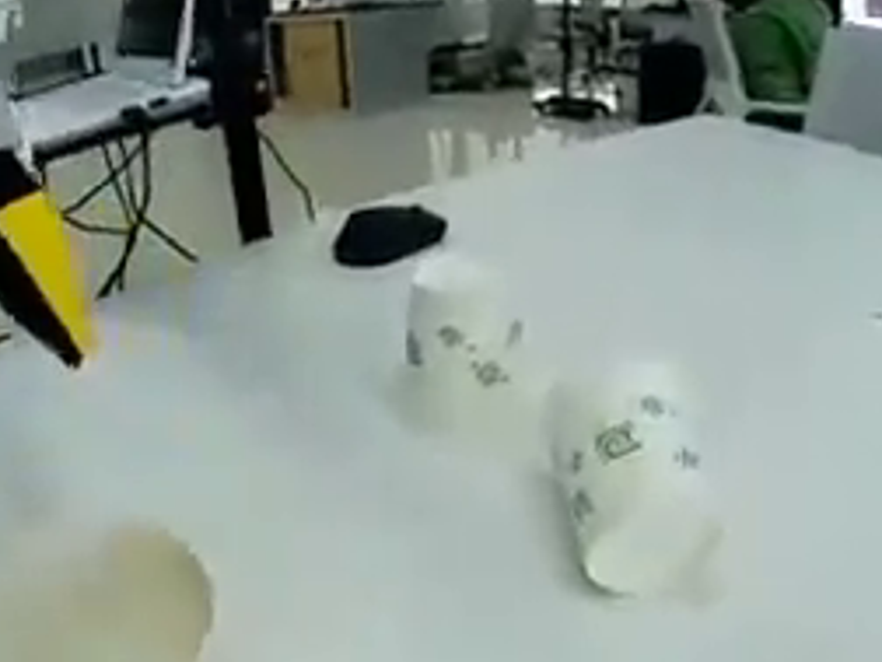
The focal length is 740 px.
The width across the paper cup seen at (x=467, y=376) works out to 0.060 m.
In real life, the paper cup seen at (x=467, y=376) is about 0.089 m long.
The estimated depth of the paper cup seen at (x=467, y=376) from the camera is 0.365 m.
